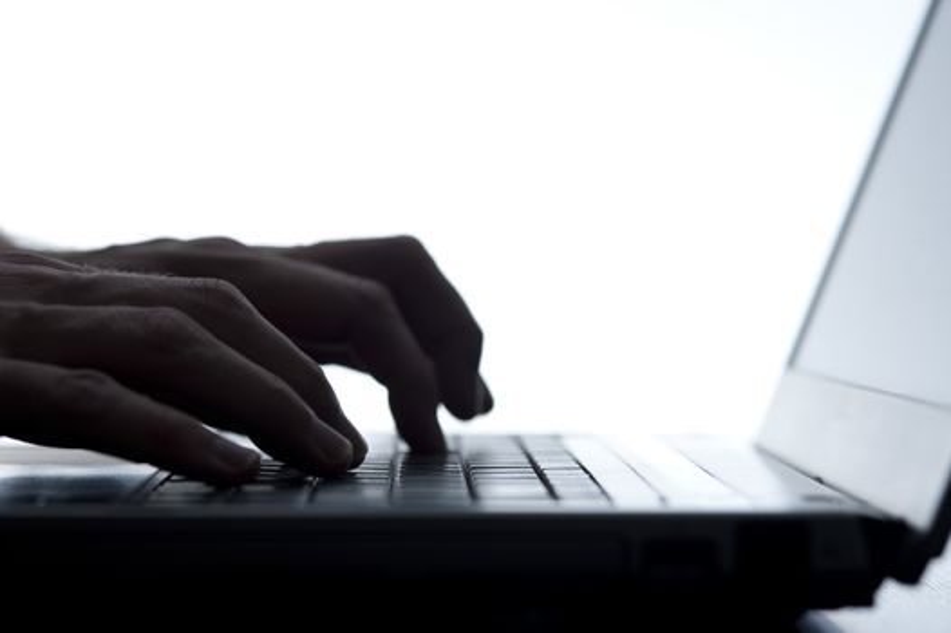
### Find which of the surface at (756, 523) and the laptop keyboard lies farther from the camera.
laptop keyboard

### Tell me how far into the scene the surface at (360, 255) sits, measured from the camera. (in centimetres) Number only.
55.0

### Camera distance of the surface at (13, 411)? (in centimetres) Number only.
36.7

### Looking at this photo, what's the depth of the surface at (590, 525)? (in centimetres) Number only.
32.5

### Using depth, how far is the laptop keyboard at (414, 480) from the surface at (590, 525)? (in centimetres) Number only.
8.1

